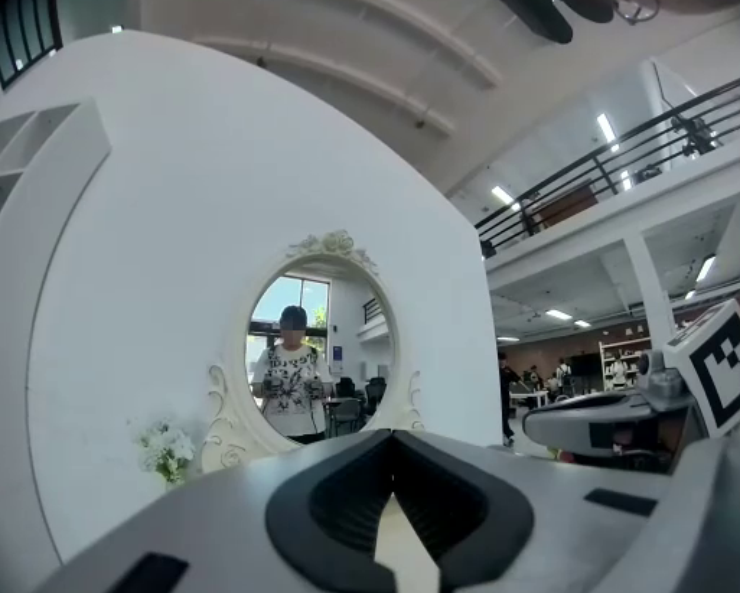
Between the spot at pixel column 235, row 374 and the spot at pixel column 576, row 196, how much farther out is the latter, in metres?
Answer:
1.72
what depth is the spot at pixel column 538, row 172 at
Use metres.
Answer:
3.98
Of the spot at pixel column 547, row 153 and the spot at pixel column 544, row 284, which one is farther from the camera?
Answer:
spot at pixel column 547, row 153
Does the spot at pixel column 225, row 442 appear deeper in the image than the spot at pixel column 417, row 134? Return a boolean.
Answer:
false
